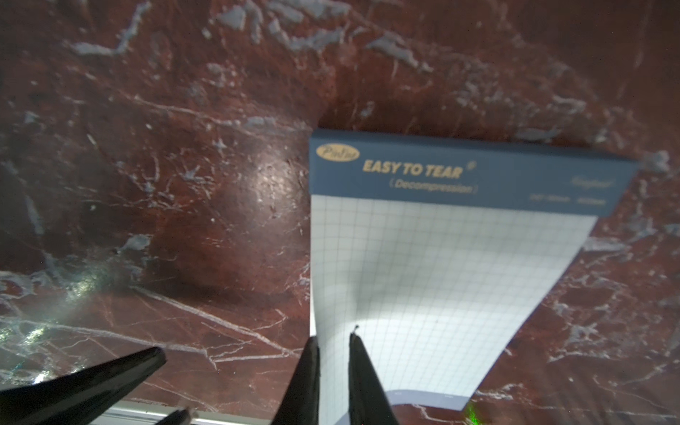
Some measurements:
**What's the distance to the spot at pixel (620, 416) from the camera position in m? Answer in JSON.**
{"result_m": 0.171}

**Measure the straight-line distance from the spot at pixel (256, 196) to the spot at pixel (189, 85). Use m. Answer in JSON.**
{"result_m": 0.040}

**Looking at this photo, is the spot at pixel (255, 292) or the spot at pixel (376, 103) farther from where the picture was taken? Answer in JSON.**
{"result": "spot at pixel (255, 292)"}

**Give the depth of the spot at pixel (195, 35) relative to the camera. Use m. Answer in JSON.**
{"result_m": 0.068}

**Hey, which is nearer the camera, the spot at pixel (451, 75) or the spot at pixel (256, 196)? Answer in JSON.**
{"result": "spot at pixel (451, 75)"}

**Give me the direct distance from the spot at pixel (376, 103) to the spot at pixel (195, 35). Use m. Answer in JSON.**
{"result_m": 0.056}

